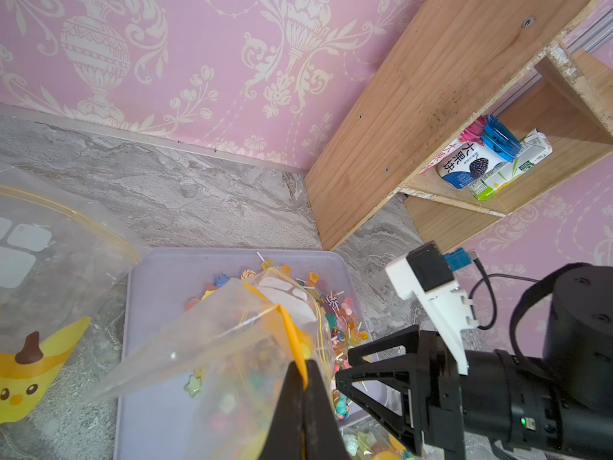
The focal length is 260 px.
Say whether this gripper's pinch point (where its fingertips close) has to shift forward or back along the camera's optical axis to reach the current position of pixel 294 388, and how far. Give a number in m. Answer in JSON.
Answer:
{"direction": "back", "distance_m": 0.018}

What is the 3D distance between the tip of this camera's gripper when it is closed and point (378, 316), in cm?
47.8

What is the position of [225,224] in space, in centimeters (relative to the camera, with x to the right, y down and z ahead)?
(-14.5, -1.0, 46.3)

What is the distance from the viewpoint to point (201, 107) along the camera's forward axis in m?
0.482

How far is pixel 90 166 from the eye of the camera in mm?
393

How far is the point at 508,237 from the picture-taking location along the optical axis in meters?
0.701

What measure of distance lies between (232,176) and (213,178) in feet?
0.132

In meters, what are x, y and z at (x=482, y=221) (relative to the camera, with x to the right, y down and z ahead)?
(0.438, -0.019, 0.649)

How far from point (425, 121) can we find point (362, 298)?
1.079 ft

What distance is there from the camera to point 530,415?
0.178 meters

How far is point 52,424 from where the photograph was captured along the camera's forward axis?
247 millimetres

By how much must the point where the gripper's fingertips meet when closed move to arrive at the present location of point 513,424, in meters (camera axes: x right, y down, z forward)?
(0.143, 0.076, 0.083)

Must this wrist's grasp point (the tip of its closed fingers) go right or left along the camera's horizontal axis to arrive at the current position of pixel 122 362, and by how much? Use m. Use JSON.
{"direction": "left", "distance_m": 0.200}

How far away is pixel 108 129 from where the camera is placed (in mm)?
453

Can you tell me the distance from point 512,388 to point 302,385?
192 millimetres

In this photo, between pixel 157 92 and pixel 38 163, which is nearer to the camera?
pixel 38 163

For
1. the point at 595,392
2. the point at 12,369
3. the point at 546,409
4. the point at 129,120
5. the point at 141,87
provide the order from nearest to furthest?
the point at 595,392 < the point at 546,409 < the point at 12,369 < the point at 141,87 < the point at 129,120

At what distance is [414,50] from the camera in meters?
0.392

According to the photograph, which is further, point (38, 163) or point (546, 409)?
point (38, 163)

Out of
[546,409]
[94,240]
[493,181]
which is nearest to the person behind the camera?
[546,409]

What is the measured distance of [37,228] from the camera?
0.232 meters

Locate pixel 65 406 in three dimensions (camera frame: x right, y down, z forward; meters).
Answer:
(-0.241, 0.165, 0.257)

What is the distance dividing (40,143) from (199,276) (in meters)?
0.296

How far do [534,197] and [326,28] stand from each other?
540mm

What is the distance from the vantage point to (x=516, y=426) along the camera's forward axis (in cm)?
17.9

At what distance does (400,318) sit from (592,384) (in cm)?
42.5

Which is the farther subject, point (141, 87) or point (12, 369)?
point (141, 87)
